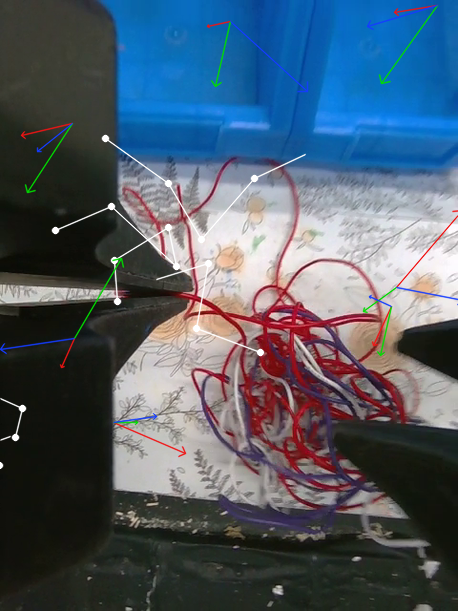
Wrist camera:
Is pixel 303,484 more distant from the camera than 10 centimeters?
yep
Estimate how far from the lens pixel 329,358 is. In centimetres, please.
23.2 centimeters
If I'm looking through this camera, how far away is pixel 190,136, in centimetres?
22.8 centimeters
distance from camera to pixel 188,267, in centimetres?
25.4 centimeters
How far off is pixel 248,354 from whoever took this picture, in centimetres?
24.6 centimeters
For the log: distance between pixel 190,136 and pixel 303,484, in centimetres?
22.6 centimeters
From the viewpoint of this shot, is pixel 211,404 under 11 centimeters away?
nope
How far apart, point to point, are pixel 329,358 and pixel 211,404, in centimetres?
8.0 centimeters
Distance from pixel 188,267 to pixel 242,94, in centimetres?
13.9 centimeters
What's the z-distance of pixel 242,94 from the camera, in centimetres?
27.8 centimeters
